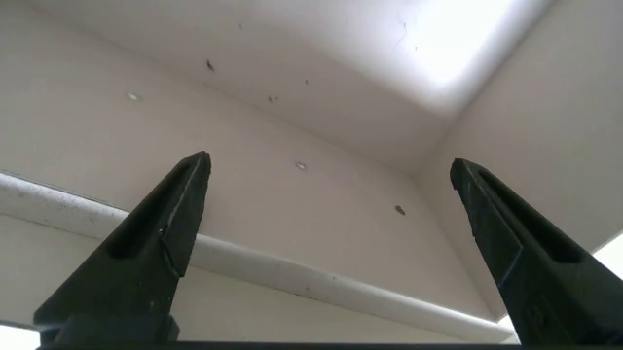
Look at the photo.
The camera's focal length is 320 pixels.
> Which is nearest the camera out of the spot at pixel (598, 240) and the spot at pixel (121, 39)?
the spot at pixel (598, 240)
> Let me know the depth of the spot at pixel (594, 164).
14.5 cm
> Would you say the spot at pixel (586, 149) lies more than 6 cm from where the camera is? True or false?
true
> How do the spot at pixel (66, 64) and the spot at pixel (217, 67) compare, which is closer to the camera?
the spot at pixel (66, 64)
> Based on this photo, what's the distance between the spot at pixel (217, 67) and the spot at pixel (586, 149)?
21.4 cm
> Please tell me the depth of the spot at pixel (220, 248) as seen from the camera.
12.1 cm
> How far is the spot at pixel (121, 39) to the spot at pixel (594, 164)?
27.0 cm
